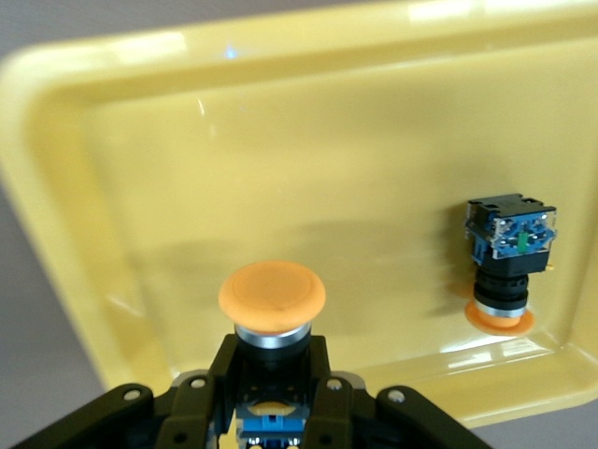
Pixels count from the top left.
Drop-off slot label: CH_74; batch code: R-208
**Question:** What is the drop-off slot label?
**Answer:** CH_74

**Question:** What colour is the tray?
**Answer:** The tray is yellow.

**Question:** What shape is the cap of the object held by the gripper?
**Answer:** The cap is round, like a flattened dome.

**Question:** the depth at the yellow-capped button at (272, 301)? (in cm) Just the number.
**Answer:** 12.9

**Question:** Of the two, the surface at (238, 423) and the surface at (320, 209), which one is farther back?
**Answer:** surface at (320, 209)

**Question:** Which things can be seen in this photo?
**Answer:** A tray, two push-button switches and a black gripper on a grey surface are in view.

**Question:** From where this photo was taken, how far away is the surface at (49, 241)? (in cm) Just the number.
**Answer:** 15.9

